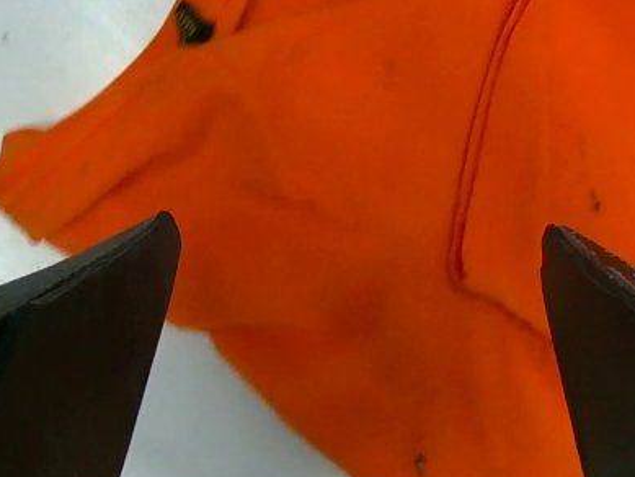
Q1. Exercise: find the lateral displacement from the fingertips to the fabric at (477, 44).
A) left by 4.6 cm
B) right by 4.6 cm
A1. B

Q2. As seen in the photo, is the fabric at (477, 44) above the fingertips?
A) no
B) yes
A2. B

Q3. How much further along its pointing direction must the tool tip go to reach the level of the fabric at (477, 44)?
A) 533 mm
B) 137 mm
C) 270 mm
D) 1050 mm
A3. B

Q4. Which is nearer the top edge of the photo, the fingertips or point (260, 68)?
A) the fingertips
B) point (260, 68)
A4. B

